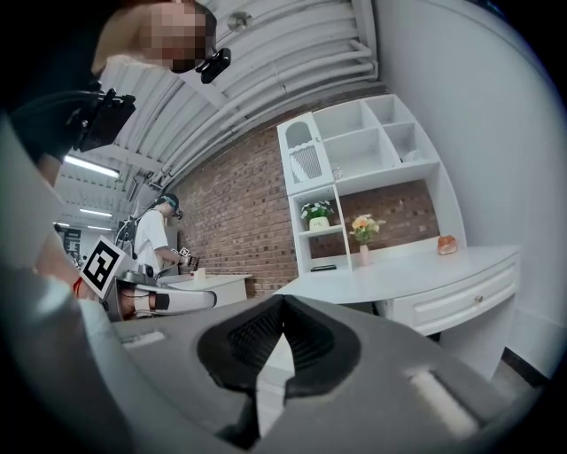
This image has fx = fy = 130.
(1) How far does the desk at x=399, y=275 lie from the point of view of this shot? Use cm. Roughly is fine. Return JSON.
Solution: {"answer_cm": 41}
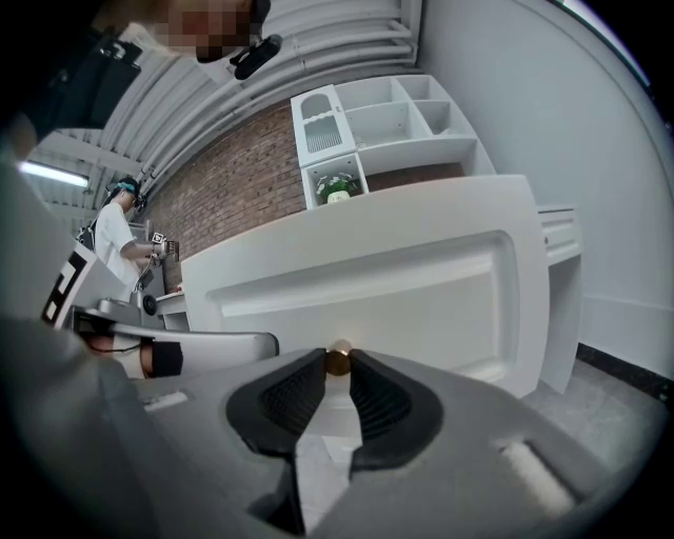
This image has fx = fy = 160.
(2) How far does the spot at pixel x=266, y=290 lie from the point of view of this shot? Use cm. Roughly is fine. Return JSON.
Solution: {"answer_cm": 13}
